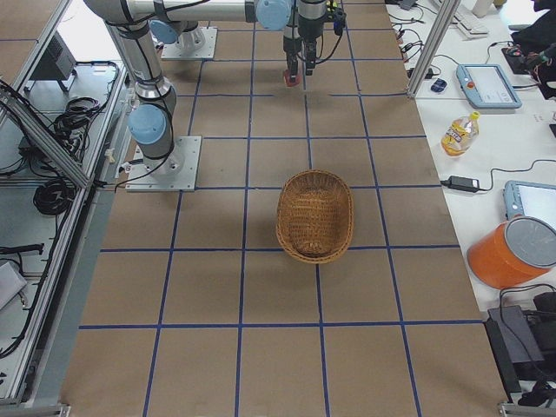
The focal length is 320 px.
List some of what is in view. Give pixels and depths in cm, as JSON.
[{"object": "orange cylinder container", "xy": [512, 252], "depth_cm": 92.0}, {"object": "orange juice bottle", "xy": [461, 132], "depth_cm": 124.3}, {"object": "dark checkered pouch", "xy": [439, 85], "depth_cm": 152.1}, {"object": "aluminium frame post", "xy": [440, 21], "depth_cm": 111.7}, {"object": "black power adapter", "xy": [471, 185], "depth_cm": 125.3}]
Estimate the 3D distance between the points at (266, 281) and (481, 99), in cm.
128.9
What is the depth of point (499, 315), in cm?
95.5
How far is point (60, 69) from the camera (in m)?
2.216
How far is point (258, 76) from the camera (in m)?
1.486
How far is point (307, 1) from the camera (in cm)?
81.1
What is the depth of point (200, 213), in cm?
113.4
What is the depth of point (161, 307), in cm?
97.4
